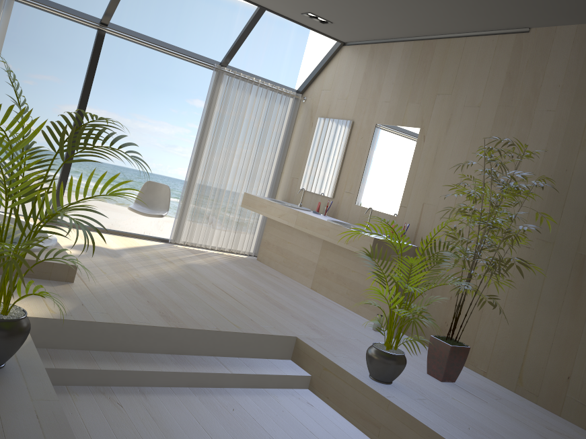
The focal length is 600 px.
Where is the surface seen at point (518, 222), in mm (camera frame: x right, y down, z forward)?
(1722, 25, 4519)

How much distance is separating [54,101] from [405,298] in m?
12.9

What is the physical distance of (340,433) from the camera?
3.51 m

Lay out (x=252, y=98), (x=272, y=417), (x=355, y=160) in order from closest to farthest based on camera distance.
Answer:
(x=272, y=417) → (x=355, y=160) → (x=252, y=98)

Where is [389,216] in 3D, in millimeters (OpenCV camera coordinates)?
(930, -33, 5702)

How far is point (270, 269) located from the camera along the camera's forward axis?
22.7ft

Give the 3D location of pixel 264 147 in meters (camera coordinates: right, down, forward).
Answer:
(-0.34, -0.87, 7.17)

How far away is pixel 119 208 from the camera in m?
16.5

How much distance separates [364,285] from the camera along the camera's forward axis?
5.63 meters

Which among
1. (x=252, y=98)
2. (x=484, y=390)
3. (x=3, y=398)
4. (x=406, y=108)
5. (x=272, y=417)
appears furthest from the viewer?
(x=252, y=98)

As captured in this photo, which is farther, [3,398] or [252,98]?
[252,98]

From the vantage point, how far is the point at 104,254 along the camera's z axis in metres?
5.40

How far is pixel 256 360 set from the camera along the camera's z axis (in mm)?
4134

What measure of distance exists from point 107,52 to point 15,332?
14.6 m

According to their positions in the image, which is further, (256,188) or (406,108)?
(256,188)

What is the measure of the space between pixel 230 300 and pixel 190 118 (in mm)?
12580

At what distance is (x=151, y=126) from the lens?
16.5 m

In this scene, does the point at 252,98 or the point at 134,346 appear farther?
the point at 252,98

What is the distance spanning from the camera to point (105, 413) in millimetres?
3036

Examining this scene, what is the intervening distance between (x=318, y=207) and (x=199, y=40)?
37.9ft

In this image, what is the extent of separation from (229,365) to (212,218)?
3249 mm

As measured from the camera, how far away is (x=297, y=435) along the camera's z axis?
3.34 m

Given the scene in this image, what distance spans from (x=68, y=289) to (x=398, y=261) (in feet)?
7.15
